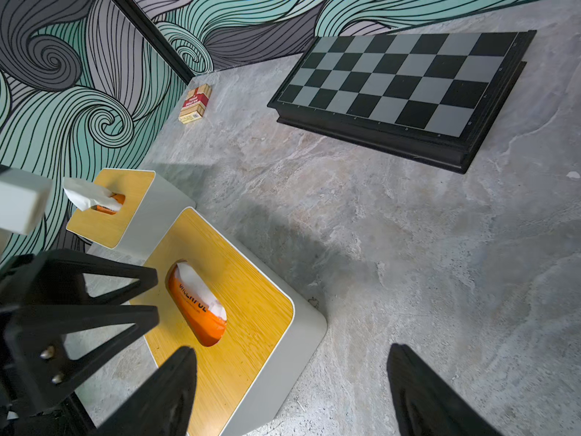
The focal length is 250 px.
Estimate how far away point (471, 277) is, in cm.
23.3
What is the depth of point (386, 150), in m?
0.32
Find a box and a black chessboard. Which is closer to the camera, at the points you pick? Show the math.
Box: pixel (197, 97), depth: about 62.6 cm
Black chessboard: pixel (407, 95), depth: about 30.0 cm
Comparison: 30.0 < 62.6
Closer to the camera: black chessboard
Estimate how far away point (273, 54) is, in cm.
57.4
